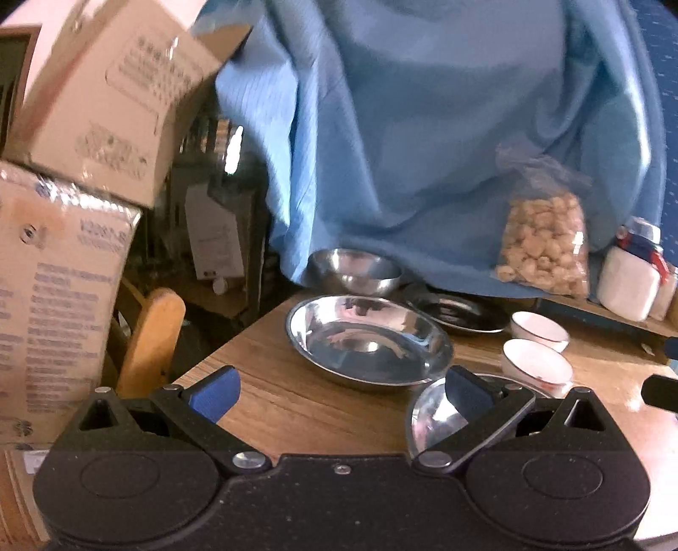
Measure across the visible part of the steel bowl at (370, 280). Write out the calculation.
Physical span ~ 13.0 cm
Edge pixels: (310, 269), (401, 275)
Span in pixels = sqrt((401 - 310)**2 + (275 - 269)**2) = 91 px
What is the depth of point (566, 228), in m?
0.359
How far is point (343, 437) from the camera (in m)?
0.211
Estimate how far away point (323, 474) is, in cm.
5.4
